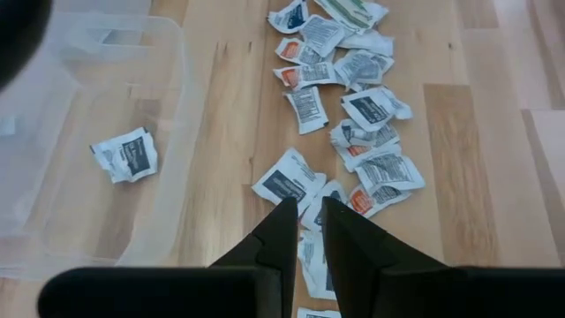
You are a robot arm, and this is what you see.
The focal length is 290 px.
From this vantage point, how far off is the dark-printed packet at (287, 179)? Answer in a sentence. -> The camera sees the dark-printed packet at (287, 179) at a depth of 0.254 m.
Estimate the distance between the camera and the point at (81, 125). Answer in a sentence. -> Looking through the camera, the point at (81, 125) is about 0.287 m away.
The point at (148, 248): less than 0.3 m from camera? Answer yes or no. -> yes
distance from camera to the point at (346, 140)? Tell me briefly. -> The depth of the point at (346, 140) is 0.247 m.
Which is nearest the camera out of the point at (538, 14) and the point at (233, 204)? Answer in a sentence. -> Of the point at (538, 14) and the point at (233, 204), the shallower in depth is the point at (233, 204).
What is the depth value of the point at (71, 167)? Answer in a sentence. -> In this image, the depth of the point at (71, 167) is roughly 0.271 m.
